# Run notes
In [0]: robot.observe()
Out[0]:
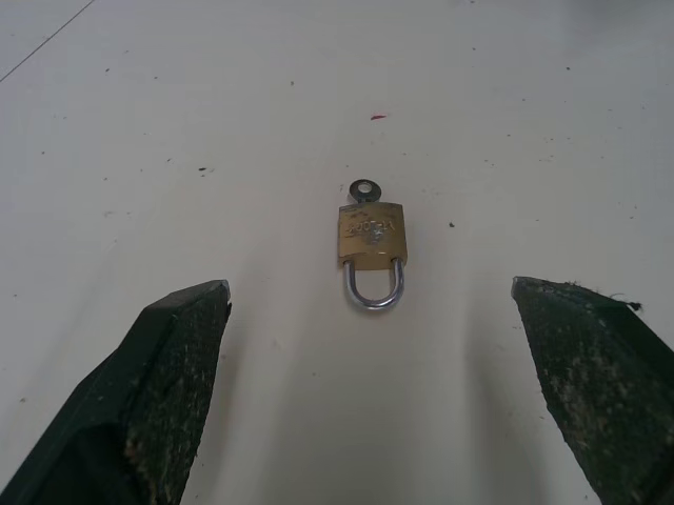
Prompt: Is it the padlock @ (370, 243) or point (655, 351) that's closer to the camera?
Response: point (655, 351)

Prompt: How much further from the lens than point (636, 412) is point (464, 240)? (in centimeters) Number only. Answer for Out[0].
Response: 9

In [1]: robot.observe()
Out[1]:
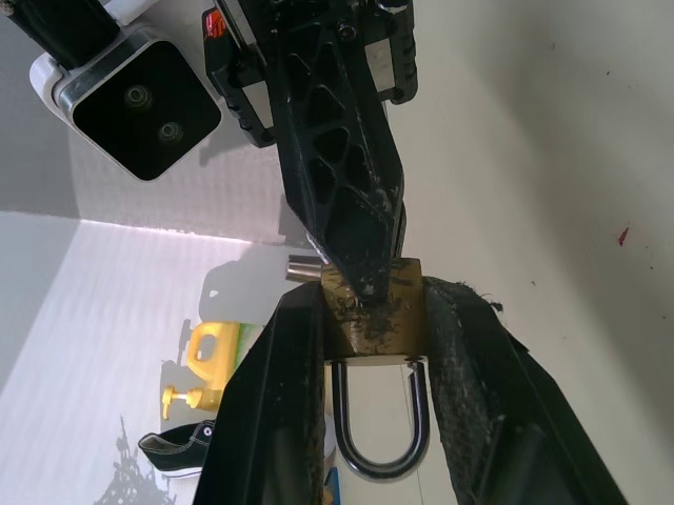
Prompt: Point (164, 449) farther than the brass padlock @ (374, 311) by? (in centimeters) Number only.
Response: 41

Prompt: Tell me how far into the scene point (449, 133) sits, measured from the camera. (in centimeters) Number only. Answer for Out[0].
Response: 18

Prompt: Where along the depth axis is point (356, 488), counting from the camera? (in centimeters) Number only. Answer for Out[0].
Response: 11

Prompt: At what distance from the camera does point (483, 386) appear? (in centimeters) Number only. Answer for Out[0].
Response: 12

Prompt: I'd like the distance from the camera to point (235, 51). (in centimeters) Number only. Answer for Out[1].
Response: 11

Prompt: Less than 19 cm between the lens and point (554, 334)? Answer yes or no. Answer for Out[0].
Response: Yes

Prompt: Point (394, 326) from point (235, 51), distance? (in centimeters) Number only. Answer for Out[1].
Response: 9

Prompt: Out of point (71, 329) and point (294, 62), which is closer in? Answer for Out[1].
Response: point (294, 62)

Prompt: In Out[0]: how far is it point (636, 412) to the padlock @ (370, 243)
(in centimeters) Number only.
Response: 9

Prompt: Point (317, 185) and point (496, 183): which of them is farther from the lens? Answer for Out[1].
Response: point (496, 183)

